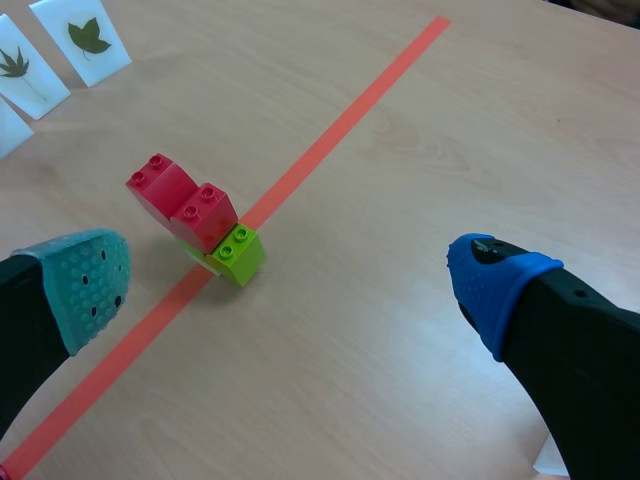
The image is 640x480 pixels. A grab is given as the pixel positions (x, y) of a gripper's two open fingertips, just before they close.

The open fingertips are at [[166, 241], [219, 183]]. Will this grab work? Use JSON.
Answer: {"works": true}

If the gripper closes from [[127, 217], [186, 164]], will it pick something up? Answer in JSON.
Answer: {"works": true}

